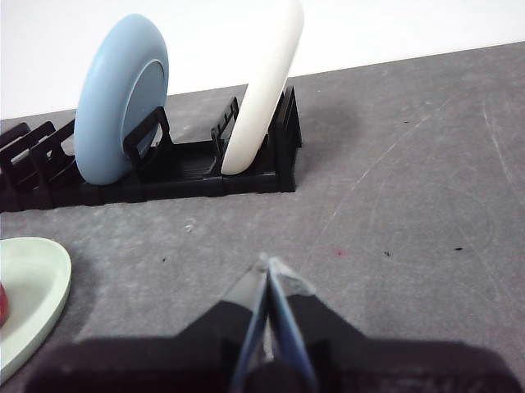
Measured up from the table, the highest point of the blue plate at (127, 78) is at 182 millimetres.
